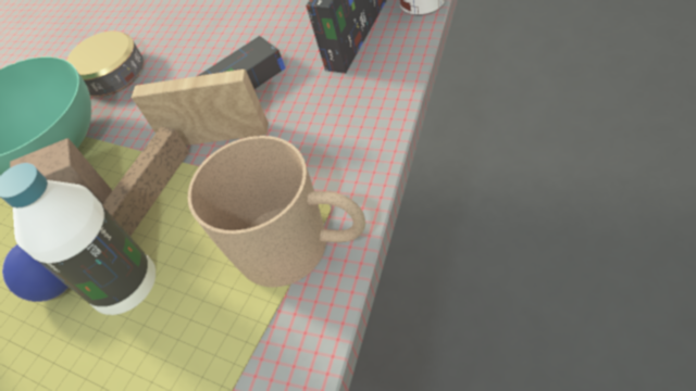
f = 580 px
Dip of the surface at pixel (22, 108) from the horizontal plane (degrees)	52°
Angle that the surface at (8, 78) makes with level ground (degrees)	85°
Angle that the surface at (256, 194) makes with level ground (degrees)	85°
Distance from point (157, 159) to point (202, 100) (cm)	7.1 cm
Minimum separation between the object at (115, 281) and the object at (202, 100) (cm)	12.9 cm
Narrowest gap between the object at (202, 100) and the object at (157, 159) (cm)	0.5 cm
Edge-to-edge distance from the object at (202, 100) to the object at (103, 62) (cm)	11.4 cm
